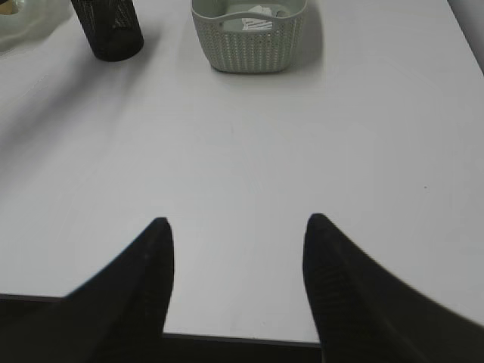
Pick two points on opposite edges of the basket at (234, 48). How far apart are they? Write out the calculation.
Real size ≈ 13.1 cm
Edge pixels: (198, 36), (299, 36)
Apparent size = 299 − 198 = 101 px
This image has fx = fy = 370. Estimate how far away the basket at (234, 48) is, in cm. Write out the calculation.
Depth = focal length × real size ÷ apparent size = 370 × 13.1 ÷ 101 = 48.0 cm
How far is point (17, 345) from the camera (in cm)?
5.8
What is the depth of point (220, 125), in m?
0.466
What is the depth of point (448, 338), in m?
0.060
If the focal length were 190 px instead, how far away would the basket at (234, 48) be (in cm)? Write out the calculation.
Depth = focal length × real size ÷ apparent size = 190 × 13.1 ÷ 101 = 24.6 cm
